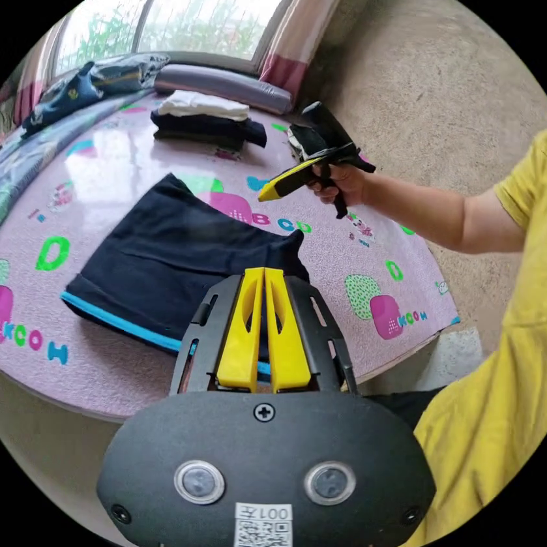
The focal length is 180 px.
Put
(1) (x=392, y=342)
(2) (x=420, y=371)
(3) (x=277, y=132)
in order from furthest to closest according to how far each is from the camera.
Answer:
(3) (x=277, y=132)
(2) (x=420, y=371)
(1) (x=392, y=342)

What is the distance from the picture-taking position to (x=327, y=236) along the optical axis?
0.573 meters

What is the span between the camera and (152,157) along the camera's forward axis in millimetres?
471

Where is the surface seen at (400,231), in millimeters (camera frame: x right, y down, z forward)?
(679, -221, 832)

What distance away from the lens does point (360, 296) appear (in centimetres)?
49.0

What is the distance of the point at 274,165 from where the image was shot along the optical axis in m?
0.702

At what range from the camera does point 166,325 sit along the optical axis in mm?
264

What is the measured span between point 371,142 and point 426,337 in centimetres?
120.9

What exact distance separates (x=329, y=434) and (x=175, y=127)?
0.865 m

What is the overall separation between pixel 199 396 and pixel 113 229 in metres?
0.455

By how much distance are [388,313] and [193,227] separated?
598 mm

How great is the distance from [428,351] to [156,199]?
1219 millimetres

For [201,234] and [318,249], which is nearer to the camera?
[201,234]

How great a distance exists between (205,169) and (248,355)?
0.622 metres

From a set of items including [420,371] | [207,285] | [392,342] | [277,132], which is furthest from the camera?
[277,132]

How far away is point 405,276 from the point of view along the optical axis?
2.200 feet

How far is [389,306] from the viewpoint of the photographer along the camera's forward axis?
526 mm

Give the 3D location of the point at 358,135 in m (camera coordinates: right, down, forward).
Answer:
(0.628, -1.019, 1.046)

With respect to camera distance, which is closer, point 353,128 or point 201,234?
point 201,234

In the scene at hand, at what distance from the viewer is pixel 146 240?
30.8cm

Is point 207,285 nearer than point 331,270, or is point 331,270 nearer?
point 207,285

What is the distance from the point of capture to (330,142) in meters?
0.245
